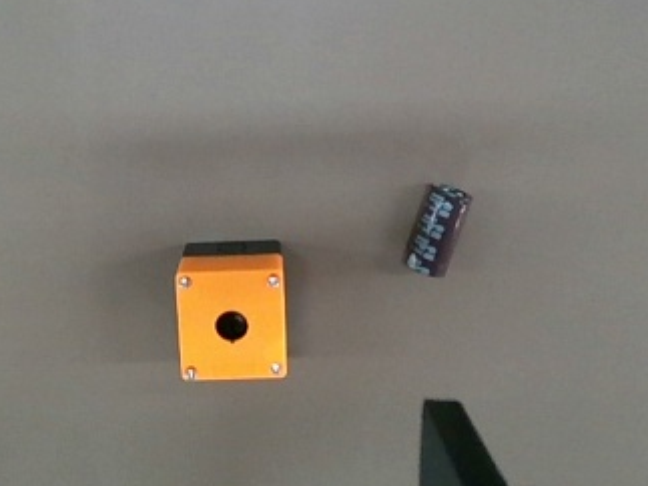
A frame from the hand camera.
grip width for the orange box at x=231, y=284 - 7.1 centimeters
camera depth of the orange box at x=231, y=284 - 51.5 centimeters
